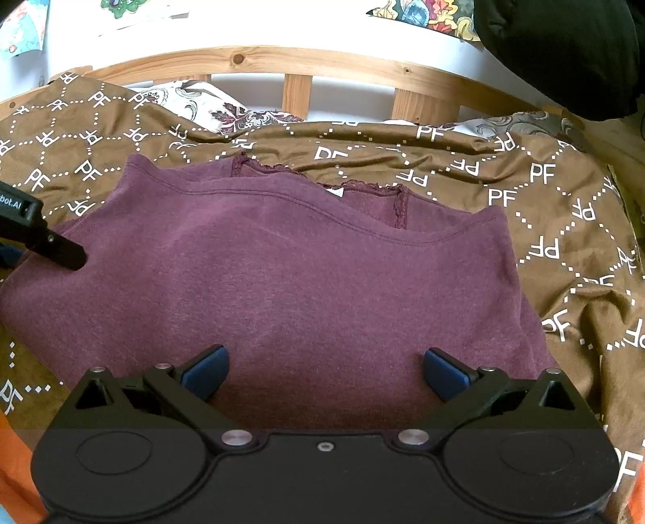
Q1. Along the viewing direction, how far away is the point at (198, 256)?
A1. 17.8 centimetres

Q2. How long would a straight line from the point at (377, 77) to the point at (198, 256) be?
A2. 43.5 centimetres

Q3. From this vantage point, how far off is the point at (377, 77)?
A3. 42.0 centimetres

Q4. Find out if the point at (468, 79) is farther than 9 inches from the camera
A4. yep

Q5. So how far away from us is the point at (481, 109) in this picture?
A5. 42.8 centimetres

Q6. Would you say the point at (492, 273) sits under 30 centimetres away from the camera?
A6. yep

